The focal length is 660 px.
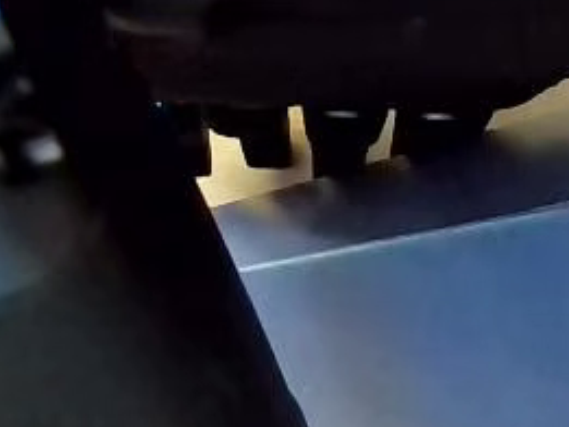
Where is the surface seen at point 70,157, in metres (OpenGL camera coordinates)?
(-0.016, 0.004, -0.051)

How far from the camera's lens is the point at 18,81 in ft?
0.161

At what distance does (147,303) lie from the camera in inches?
2.15

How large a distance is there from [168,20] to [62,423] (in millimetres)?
34

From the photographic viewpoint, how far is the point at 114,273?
0.173ft

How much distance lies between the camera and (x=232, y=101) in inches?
3.14

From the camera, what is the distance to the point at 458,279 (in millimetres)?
111

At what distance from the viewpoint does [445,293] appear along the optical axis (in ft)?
0.374

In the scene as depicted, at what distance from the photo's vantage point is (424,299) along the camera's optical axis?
0.117 meters

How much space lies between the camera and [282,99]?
7.7 cm

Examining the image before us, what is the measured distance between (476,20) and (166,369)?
40 mm

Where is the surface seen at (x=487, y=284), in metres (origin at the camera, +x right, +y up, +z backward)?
(0.034, -0.012, -0.109)

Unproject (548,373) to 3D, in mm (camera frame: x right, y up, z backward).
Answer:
(47, -29, -115)

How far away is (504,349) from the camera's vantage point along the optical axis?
0.116 meters
